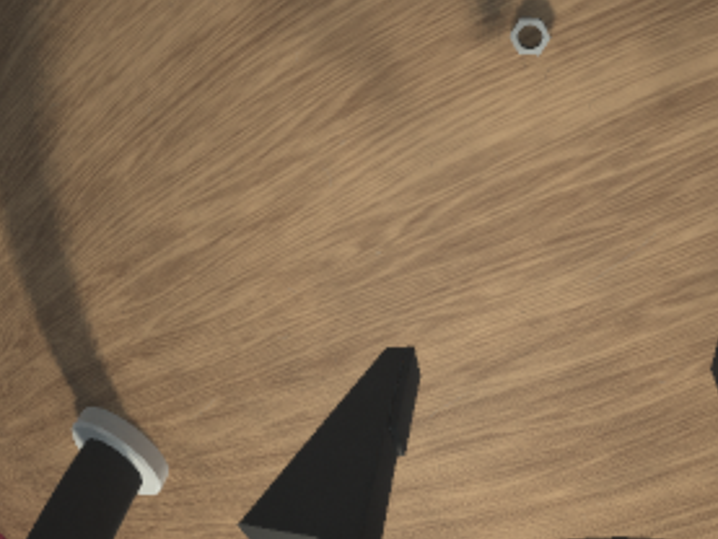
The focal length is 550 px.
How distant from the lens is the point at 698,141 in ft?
0.578

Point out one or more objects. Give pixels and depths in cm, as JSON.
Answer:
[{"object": "nut", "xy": [524, 47], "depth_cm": 17.4}]

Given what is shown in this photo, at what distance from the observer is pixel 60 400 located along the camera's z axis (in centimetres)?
43.6

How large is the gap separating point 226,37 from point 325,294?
0.128 metres

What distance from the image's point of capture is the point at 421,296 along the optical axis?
255 millimetres

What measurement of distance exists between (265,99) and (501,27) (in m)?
0.102

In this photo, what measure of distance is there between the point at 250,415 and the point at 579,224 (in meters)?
0.243

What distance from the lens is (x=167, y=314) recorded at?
318 mm

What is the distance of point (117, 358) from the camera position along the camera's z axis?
364 mm

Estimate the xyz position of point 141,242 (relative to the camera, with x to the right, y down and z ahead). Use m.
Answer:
(-0.123, -0.012, 0.292)

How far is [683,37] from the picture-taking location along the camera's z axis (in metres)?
0.157

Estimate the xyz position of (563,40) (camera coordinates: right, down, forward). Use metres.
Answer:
(0.071, -0.083, 0.173)

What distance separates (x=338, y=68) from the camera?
0.206 metres

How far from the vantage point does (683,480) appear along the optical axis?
28.6 cm
